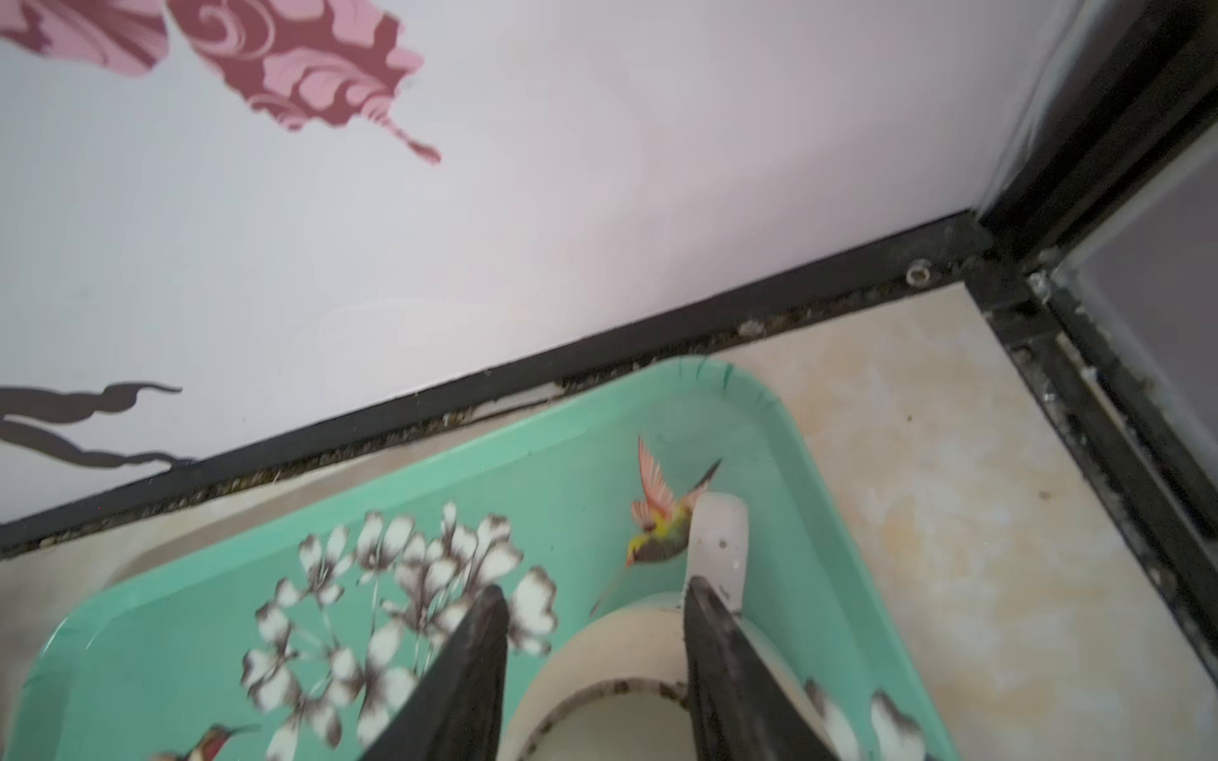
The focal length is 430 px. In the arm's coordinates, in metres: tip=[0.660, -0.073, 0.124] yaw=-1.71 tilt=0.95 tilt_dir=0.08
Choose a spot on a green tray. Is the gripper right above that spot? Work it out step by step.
Green tray: at (141, 675)
Going straight down, the gripper lands at: (655, 593)
Offset right in the image ≈ -0.298 m
Offset up in the image ≈ -0.041 m
Image right, in the arm's axes = (cos(yaw), sin(yaw)) = (cos(-1.71), sin(-1.71)) = (-0.139, -0.990)
Image up, in the arm's axes = (-sin(yaw), cos(yaw)) = (0.990, -0.139)
Move = offset right × image right + offset up × image up = -0.298 × (-0.139, -0.990) + (-0.041) × (0.990, -0.139) = (0.001, 0.301) m
New position = tip + move = (0.660, -0.073) + (0.001, 0.301) = (0.661, 0.228) m
Distance to move = √(0.001² + 0.301²) = 0.301 m
Lined up (within 0.02 m)? 0.301 ≥ 0.02, so no
